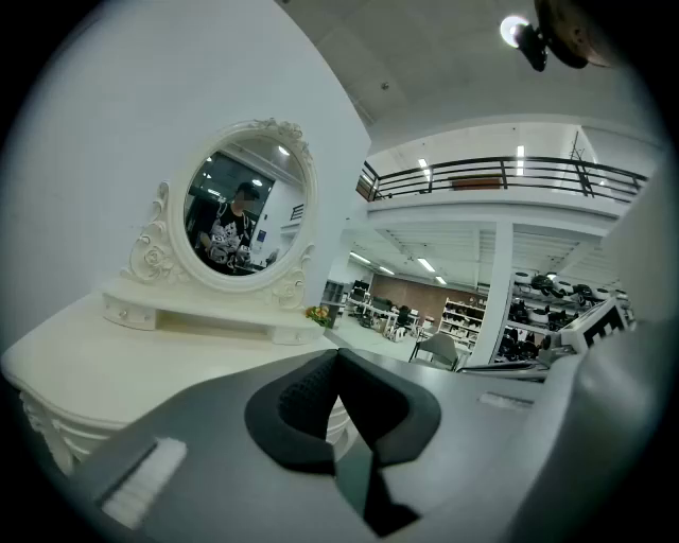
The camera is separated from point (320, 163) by 2.2 ft.
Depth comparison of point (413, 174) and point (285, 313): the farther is point (413, 174).
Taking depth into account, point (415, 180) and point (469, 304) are 14.4 ft apart.
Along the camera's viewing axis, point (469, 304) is 14.6 ft out.
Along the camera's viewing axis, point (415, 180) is 9.3 ft out.
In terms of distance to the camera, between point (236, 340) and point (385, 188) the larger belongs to point (385, 188).
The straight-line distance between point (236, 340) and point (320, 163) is 2.7 ft.
